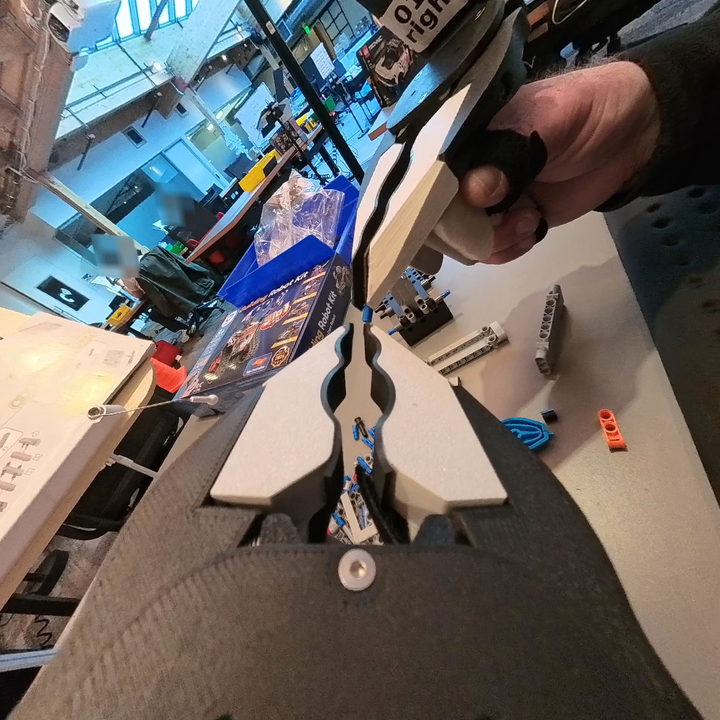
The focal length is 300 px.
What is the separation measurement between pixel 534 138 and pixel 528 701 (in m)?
0.181

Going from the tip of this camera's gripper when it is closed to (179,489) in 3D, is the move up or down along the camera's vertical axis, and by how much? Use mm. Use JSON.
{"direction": "down", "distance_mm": 44}

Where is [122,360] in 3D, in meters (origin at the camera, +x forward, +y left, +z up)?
(0.292, 0.230, 0.000)

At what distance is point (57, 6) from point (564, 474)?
5175 mm

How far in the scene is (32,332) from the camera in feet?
0.969

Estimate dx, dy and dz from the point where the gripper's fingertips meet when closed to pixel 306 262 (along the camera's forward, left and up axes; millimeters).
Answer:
(356, 89, 148)

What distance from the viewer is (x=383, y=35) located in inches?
51.72

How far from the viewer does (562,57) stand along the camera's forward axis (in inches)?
52.34

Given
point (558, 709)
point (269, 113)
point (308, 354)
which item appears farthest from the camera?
point (269, 113)

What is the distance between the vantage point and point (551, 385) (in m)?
0.224

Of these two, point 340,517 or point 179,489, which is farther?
point 340,517

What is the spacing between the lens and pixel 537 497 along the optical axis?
6.4cm

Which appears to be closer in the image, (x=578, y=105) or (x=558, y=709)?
(x=558, y=709)

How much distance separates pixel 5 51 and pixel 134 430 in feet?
18.640

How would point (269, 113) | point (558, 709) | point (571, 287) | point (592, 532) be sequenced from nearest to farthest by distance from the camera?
point (558, 709) < point (592, 532) < point (571, 287) < point (269, 113)

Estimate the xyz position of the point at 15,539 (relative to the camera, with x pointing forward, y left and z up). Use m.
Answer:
(0.205, 0.233, -0.122)

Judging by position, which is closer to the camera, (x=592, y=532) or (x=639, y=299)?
(x=592, y=532)

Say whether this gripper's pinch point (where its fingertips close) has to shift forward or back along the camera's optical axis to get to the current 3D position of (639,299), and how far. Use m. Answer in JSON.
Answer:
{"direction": "forward", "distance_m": 0.064}

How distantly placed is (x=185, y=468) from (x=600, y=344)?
10.42 inches

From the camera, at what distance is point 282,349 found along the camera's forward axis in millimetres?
385

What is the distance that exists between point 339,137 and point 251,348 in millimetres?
1345

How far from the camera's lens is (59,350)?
0.948 ft

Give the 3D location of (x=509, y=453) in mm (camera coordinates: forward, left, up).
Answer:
(73, -36, -23)

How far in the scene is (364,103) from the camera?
4798 millimetres

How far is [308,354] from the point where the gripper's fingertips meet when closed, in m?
0.047

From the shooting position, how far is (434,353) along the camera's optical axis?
31.2 centimetres

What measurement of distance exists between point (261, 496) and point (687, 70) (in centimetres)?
26.4
